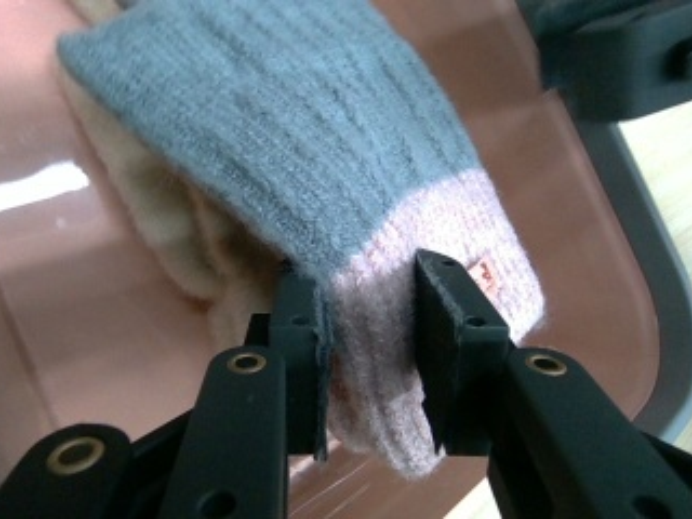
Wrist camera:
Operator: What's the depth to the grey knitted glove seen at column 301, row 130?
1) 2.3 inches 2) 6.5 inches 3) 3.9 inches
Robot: 3
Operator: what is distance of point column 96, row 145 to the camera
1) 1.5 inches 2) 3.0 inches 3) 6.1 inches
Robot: 3
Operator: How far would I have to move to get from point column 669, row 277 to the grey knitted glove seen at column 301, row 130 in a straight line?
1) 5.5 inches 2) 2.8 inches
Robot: 1
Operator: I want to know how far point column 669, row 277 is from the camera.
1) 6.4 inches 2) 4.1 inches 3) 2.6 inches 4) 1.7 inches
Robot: 1
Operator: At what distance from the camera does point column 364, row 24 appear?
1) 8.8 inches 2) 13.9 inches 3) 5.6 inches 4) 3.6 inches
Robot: 3
